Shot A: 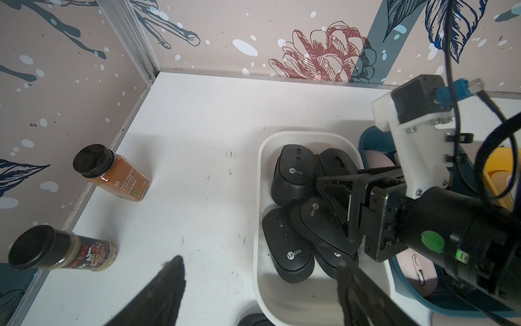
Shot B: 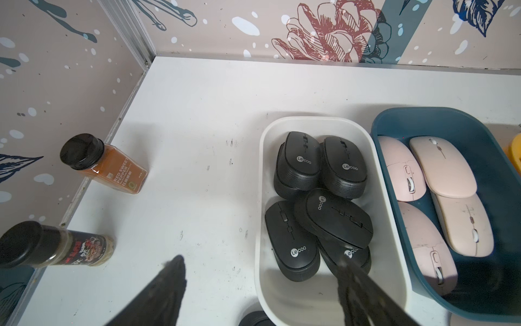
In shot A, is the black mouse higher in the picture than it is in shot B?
No

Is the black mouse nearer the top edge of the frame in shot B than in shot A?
Yes

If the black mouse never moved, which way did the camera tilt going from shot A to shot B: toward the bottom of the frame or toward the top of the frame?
Toward the bottom of the frame

